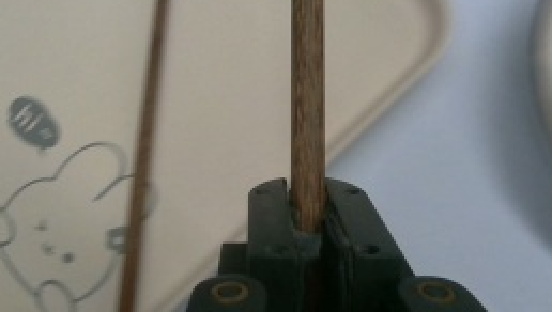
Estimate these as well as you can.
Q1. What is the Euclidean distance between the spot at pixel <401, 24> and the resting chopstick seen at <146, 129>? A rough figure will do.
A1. Straight line: 0.13 m.

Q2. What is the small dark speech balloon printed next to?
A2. The cartoon animal's head

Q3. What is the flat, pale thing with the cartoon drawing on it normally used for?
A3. It is a tray, normally used for holding or carrying things such as food and dishes.

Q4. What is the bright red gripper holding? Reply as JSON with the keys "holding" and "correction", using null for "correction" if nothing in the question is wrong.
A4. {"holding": "a brown wooden stick", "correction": "The gripper is black, not bright red."}

